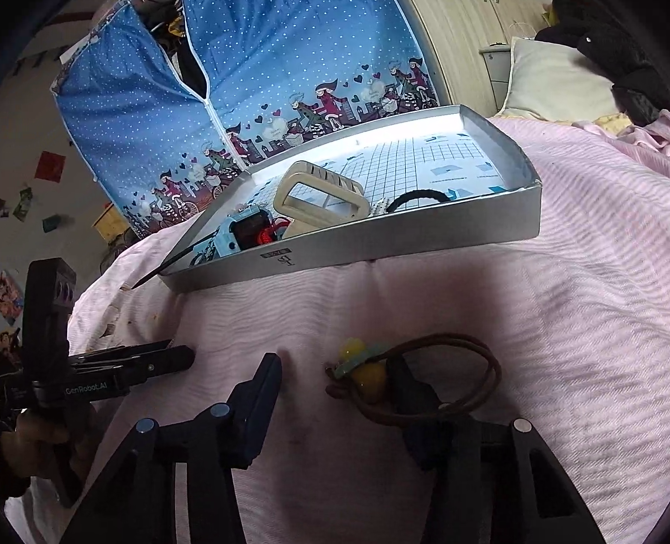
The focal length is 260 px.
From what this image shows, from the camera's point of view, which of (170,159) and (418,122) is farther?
(170,159)

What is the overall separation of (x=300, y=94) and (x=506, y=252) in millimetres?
894

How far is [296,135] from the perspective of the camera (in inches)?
33.37

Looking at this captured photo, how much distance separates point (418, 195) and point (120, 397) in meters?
0.316

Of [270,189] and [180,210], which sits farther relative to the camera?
[180,210]

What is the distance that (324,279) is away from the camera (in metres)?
0.168

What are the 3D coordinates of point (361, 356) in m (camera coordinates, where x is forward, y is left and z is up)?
(0.108, -0.011, -0.036)

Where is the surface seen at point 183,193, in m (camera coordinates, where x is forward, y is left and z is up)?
(0.973, 0.655, 0.354)

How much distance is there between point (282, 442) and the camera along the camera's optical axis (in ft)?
0.321

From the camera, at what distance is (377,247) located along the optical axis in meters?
0.153

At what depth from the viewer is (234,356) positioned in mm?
151

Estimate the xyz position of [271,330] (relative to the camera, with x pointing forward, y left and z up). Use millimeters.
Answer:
(154, 39, -35)

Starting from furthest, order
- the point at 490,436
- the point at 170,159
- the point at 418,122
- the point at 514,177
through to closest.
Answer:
the point at 170,159
the point at 418,122
the point at 514,177
the point at 490,436

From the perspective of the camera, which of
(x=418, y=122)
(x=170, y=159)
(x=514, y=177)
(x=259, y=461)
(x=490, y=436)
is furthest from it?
(x=170, y=159)

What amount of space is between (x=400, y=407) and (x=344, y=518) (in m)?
0.048

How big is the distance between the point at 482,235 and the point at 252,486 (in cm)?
16.9

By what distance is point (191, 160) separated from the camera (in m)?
0.879

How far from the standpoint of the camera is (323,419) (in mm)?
101

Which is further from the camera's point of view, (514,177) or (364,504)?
(514,177)

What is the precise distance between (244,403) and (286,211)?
12.9 cm

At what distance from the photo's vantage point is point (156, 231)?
1099mm

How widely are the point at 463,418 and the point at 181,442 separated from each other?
0.088 m

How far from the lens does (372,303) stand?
0.459 ft
